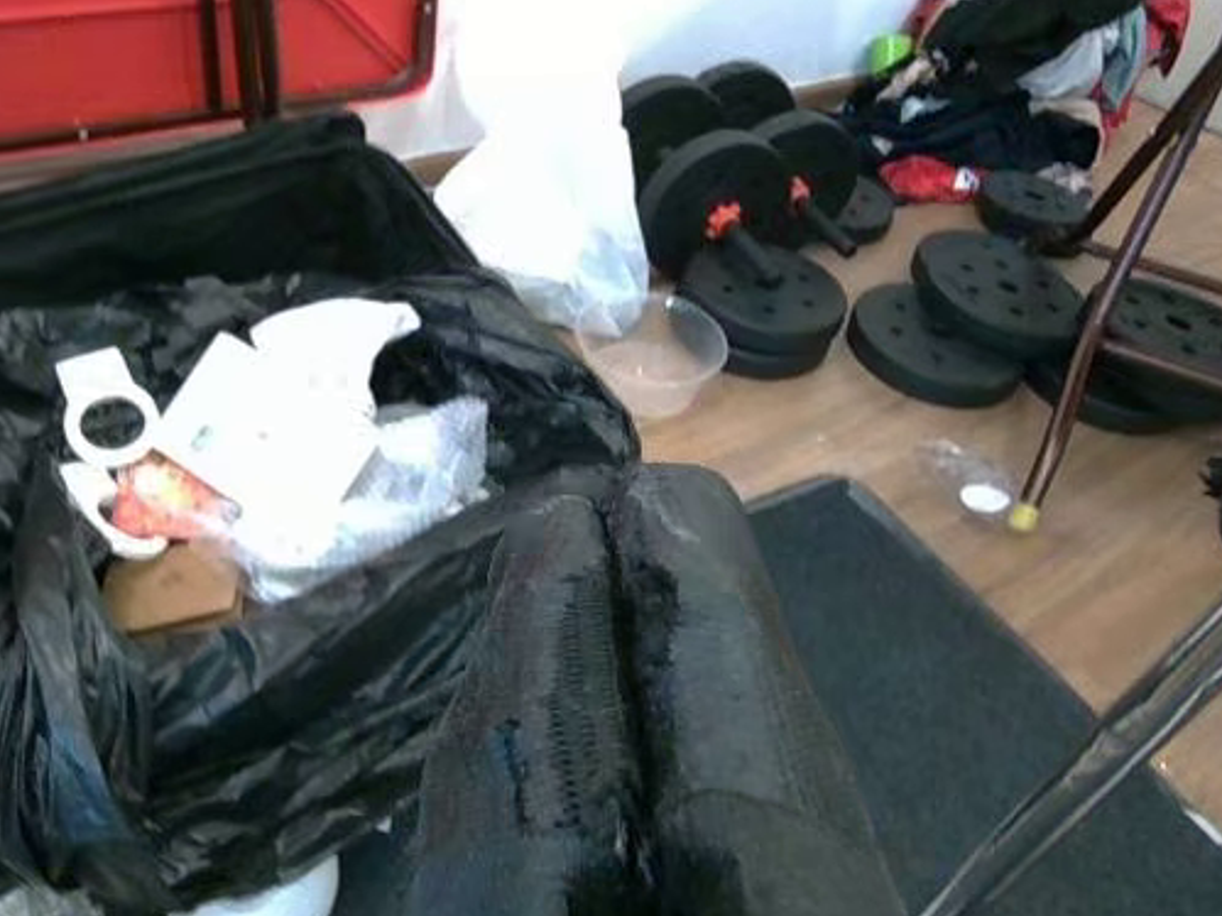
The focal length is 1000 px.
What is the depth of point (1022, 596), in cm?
98.4
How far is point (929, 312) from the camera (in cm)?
127.5
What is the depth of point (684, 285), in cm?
121.3
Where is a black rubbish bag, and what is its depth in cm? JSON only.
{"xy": [165, 772], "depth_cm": 56.3}
